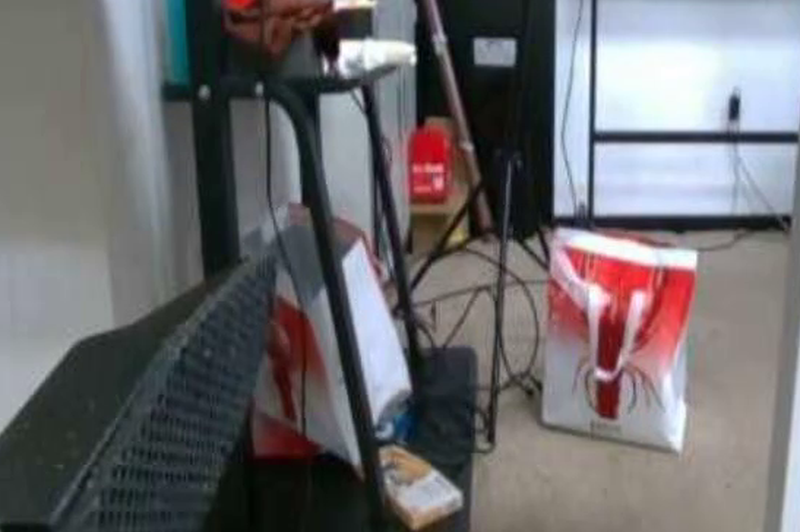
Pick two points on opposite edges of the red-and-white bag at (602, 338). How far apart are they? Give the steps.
Actual size ≈ 28.0 cm
Endpoints: (547, 335), (684, 344)
Size in the image = √((684 − 547)² + (344 − 335)²) = 137 px
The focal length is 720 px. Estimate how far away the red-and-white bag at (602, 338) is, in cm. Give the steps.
Distance = focal length × actual size ÷ size in the image = 720 × 28.0 ÷ 137 = 147.2 cm
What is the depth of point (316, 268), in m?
1.062
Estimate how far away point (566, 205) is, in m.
3.010
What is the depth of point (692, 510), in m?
1.289
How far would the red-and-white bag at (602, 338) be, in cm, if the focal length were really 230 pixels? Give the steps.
Distance = focal length × actual size ÷ size in the image = 230 × 28.0 ÷ 137 = 47.0 cm
